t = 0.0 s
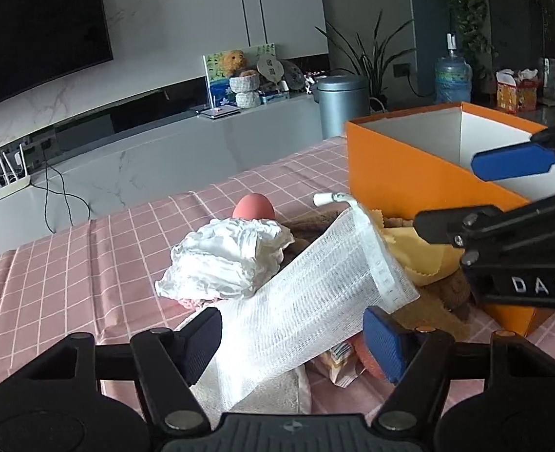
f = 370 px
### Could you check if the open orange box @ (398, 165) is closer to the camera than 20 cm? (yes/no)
No.

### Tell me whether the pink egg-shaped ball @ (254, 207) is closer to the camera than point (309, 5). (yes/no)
Yes.

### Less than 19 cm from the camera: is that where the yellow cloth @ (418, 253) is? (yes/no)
No.

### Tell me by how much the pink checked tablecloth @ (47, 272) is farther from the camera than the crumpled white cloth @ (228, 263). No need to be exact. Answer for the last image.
16 cm.

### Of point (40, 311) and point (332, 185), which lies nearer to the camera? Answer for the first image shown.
Point (40, 311).

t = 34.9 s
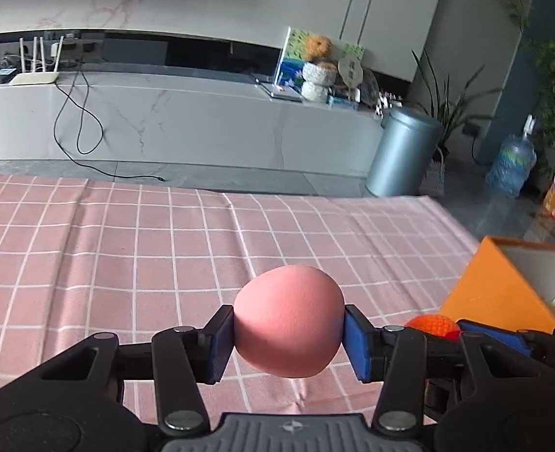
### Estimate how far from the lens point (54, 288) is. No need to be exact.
28 cm.

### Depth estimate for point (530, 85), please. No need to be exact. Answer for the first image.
209 cm.

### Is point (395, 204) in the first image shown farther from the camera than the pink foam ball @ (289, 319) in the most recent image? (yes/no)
Yes.

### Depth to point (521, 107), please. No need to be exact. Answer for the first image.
214 cm.

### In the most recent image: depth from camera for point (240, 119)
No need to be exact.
139 cm.

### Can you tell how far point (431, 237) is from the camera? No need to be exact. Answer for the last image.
51 cm.

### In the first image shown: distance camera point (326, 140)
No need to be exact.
73 cm.

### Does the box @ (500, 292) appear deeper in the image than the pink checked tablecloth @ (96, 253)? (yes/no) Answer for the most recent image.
No.

